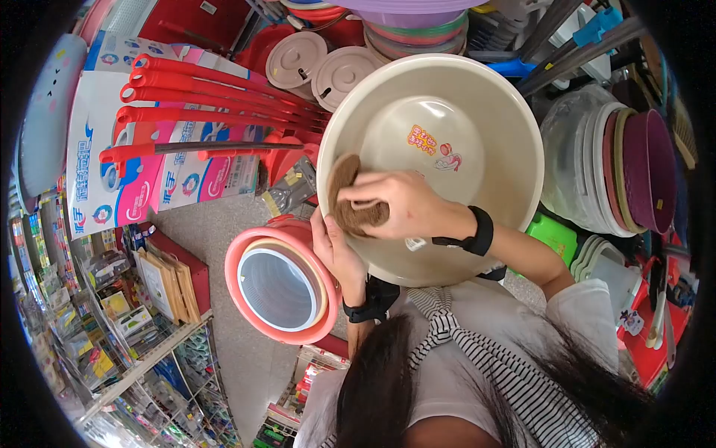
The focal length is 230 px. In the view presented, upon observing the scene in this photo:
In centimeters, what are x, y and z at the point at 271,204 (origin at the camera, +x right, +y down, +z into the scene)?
(-36.2, -6.9, 92.7)

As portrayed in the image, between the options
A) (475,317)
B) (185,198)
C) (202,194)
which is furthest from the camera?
(202,194)

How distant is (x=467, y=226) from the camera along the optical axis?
0.239 m

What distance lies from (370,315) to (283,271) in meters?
0.505

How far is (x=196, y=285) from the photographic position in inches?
40.26

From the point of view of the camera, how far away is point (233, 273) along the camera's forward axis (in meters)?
0.560

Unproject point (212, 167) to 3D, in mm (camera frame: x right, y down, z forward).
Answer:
(-455, -169, 609)

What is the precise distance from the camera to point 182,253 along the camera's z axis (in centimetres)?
112.8

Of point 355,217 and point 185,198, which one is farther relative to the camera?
point 185,198

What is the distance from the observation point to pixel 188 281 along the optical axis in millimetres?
925

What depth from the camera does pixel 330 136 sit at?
0.256 m

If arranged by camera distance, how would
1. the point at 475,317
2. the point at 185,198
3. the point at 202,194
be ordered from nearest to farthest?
1. the point at 475,317
2. the point at 185,198
3. the point at 202,194

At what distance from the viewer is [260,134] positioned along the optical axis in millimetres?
823

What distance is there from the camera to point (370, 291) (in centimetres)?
36.0

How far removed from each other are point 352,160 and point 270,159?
26.61 inches

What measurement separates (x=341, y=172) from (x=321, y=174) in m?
0.025

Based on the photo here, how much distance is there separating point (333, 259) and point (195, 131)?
0.523m

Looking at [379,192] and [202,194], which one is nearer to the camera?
[379,192]

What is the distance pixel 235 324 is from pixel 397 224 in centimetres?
138.3

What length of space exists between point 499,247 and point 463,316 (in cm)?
9.2

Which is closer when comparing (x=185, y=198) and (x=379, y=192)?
(x=379, y=192)

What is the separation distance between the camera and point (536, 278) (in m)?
0.236

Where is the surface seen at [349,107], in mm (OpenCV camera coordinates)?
(-7, -131, 242)
